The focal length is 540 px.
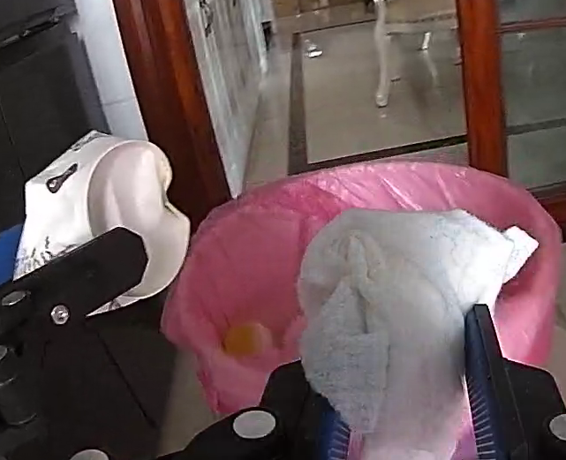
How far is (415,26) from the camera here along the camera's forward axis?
7.375 ft

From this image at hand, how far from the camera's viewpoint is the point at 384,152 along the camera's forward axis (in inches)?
80.81

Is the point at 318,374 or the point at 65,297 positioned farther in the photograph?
the point at 65,297

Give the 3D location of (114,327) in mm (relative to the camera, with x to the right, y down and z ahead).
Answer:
(-329, 185, 1002)

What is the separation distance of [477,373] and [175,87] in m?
1.16

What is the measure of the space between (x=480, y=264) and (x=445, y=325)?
0.02m

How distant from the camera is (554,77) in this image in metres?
1.21

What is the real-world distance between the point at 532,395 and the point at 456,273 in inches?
1.56

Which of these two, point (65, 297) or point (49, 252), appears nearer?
point (65, 297)

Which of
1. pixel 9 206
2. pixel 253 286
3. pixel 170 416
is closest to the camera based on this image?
pixel 253 286

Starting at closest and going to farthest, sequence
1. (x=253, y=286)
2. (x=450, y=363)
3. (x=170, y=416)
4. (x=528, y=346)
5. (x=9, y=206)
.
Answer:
(x=450, y=363)
(x=528, y=346)
(x=253, y=286)
(x=9, y=206)
(x=170, y=416)

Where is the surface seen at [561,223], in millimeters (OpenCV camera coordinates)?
(745, -10, 1336)

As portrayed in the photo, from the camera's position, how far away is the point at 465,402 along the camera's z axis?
0.373 feet

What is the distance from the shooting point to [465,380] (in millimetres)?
105

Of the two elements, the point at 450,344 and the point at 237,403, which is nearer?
the point at 450,344

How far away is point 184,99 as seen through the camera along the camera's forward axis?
1.19 meters

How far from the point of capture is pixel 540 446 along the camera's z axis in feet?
0.22

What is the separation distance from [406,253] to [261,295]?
0.30 m

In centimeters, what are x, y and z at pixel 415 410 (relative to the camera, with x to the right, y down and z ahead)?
(2.6, 3.8, 10.6)

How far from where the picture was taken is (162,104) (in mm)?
1159

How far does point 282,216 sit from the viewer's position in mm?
422

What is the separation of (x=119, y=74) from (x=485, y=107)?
0.84m

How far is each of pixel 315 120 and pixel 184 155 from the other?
54.51 inches
